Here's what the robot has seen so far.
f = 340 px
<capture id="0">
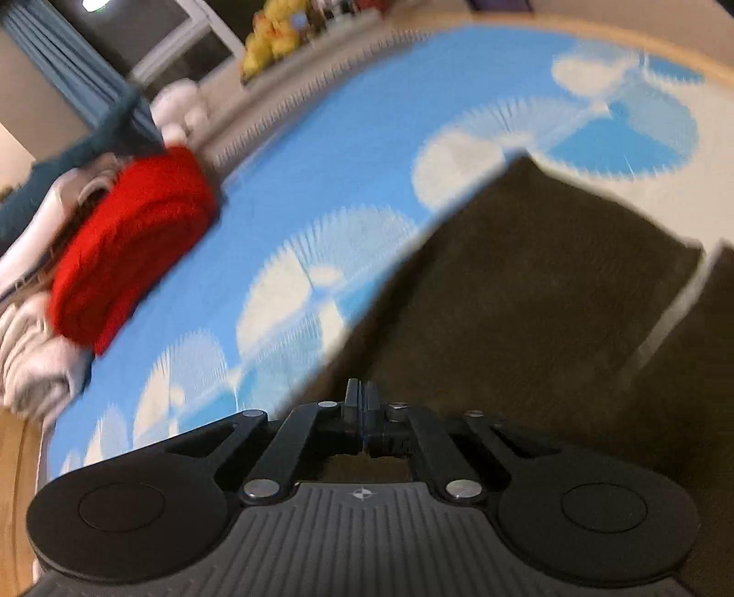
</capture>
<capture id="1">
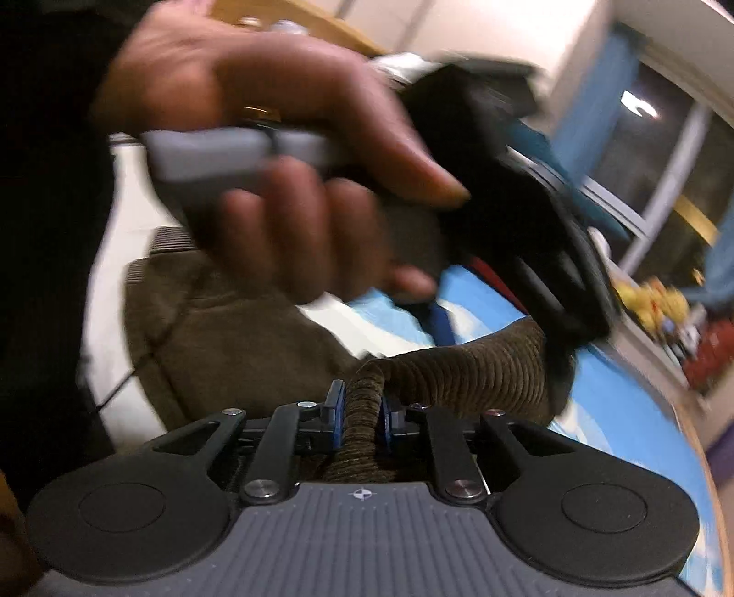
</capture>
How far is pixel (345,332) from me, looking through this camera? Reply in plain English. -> Along the camera's viewing axis, pixel (345,332) is 45.7cm out.
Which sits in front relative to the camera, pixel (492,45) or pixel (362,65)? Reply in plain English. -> Of pixel (492,45) and pixel (362,65), the lower depth value goes to pixel (362,65).
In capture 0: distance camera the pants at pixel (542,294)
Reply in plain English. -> The estimated depth of the pants at pixel (542,294) from the camera is 23.9cm.
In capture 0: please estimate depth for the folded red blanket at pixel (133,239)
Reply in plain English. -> The folded red blanket at pixel (133,239) lies at roughly 63.0cm from the camera.
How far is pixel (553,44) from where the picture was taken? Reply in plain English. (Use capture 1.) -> Looking through the camera, pixel (553,44) is about 137.0cm away.
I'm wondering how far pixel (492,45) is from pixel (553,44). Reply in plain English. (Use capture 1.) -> The estimated distance from pixel (492,45) to pixel (553,44) is 41.0cm.
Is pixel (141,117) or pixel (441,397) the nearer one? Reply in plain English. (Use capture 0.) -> Looking at pixel (141,117) and pixel (441,397), what sits nearer the lens is pixel (441,397).
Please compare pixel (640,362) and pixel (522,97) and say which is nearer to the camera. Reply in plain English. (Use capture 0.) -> Between pixel (640,362) and pixel (522,97), the lens is nearest to pixel (640,362).
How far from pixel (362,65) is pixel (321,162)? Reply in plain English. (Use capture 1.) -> Pixel (321,162) and pixel (362,65) are 3.7cm apart.
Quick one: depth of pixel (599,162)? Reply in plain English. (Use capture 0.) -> In camera coordinates, pixel (599,162) has a depth of 27.2cm.
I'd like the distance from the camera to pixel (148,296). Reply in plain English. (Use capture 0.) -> The depth at pixel (148,296) is 74.3cm.
